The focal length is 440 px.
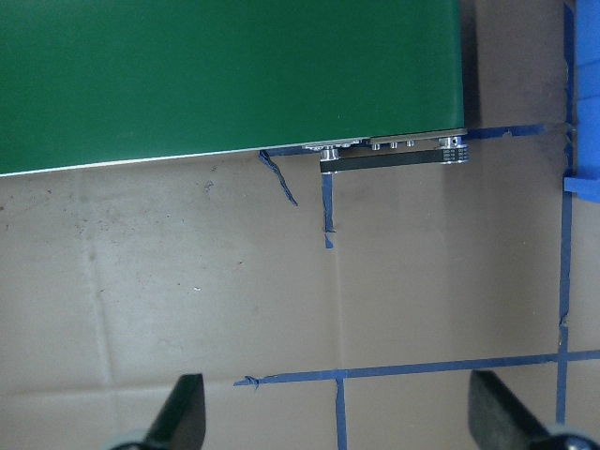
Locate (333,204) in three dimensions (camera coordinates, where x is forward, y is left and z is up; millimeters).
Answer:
(438, -31, 20)

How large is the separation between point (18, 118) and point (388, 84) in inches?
11.95

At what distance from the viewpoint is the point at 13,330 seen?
0.462 metres

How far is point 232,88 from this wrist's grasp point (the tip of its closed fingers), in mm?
264

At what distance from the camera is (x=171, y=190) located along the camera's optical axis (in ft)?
1.433

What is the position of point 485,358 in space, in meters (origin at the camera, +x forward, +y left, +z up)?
(0.464, -0.195, -0.142)

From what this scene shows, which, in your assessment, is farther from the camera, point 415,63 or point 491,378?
point 415,63

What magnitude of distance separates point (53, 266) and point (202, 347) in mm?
175

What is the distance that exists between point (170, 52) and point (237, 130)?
3.20 inches

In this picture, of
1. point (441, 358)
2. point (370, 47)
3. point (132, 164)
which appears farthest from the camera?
point (441, 358)

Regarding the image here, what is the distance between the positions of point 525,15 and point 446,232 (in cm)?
21.7

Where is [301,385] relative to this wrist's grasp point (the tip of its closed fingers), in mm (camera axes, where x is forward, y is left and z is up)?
(310, 12, -116)

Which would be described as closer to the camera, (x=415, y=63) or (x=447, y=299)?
(x=415, y=63)

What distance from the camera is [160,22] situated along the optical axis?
0.344m

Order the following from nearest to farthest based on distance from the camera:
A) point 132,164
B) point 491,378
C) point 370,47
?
point 491,378 < point 370,47 < point 132,164

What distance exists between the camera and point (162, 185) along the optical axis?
436 mm

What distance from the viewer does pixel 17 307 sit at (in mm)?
458

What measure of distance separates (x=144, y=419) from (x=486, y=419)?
0.443 meters

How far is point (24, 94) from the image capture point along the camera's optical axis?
354 millimetres

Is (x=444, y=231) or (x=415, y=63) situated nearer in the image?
(x=415, y=63)

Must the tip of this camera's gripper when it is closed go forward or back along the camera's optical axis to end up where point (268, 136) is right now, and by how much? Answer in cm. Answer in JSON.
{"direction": "forward", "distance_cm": 19.6}

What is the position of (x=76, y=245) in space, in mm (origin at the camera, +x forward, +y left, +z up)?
(446, 231, -21)

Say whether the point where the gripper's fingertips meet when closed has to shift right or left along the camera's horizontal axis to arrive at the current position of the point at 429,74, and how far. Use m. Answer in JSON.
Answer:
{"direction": "right", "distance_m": 0.091}

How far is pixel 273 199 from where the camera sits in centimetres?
43.8

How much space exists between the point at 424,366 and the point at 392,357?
3.6 centimetres

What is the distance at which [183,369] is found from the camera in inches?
18.44

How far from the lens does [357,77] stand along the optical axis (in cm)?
35.0
